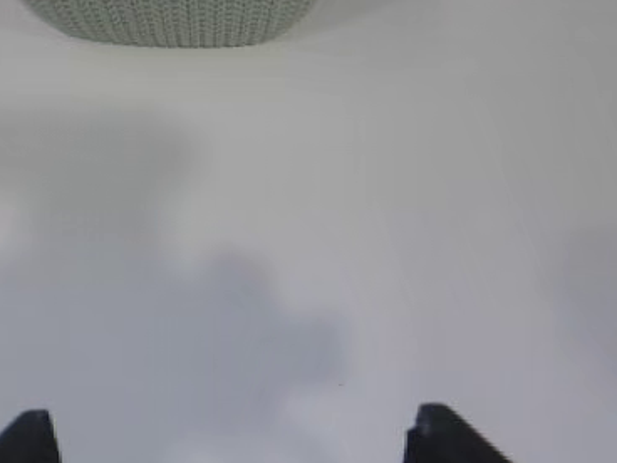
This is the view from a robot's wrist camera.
Tell which is farther away: the surface at (238, 299) or the surface at (465, 15).

The surface at (465, 15), by depth.

What's the distance between the surface at (202, 56) and the surface at (465, 15)?

Best guess: 11.6 cm.

Tell me the distance between the camera and the surface at (202, 56).

35.5 cm, roughly.

is the surface at (545, 66) further away than 90 cm from cam

Nope

Can you tell how far the surface at (549, 188) is from the camera?

It's 34.8 cm away.

The surface at (295, 275) from the surface at (545, 66), distance?

Somewhere around 14.3 cm.

I'd like the distance from the camera to the surface at (218, 436).

Maybe 30.3 cm.

